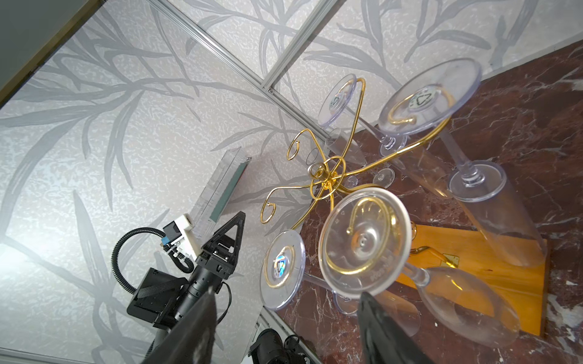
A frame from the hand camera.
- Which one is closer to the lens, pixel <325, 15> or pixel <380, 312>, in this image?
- Pixel <380, 312>.
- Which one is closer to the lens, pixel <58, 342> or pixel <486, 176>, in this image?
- Pixel <486, 176>.
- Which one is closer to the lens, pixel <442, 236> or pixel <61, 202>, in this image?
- Pixel <442, 236>.
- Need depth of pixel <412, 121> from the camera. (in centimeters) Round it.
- Roughly 16 cm.
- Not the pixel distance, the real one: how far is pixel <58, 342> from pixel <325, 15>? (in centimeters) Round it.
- Roughly 110 cm.
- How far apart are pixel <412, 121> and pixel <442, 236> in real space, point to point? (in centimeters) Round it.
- Roughly 34 cm.
